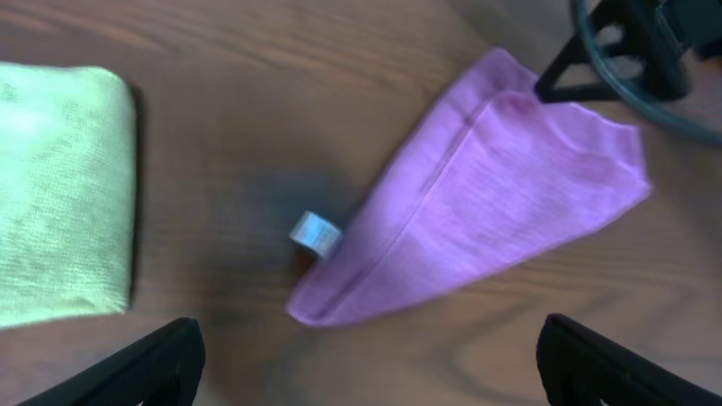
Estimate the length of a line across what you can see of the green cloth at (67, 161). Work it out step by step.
Actual size ~ 12.4 cm
Edge pixels: (67, 68), (67, 316)
Size in the image = 316 - 68 = 248 px
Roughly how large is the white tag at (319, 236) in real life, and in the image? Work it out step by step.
Actual size ~ 2.7 cm
Edge pixels: (298, 223), (334, 245)
Size in the image = sqrt((334 - 298)**2 + (245 - 223)**2) = 42 px
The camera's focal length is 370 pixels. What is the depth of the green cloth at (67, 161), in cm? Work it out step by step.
Depth = focal length * actual size / size in the image = 370 * 12.4 / 248 = 18.5 cm
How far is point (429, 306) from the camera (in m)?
0.25
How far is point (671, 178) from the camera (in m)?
0.41
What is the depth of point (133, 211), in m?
0.20
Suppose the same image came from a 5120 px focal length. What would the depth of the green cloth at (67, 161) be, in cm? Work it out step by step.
Depth = focal length * actual size / size in the image = 5120 * 12.4 / 248 = 256.0 cm
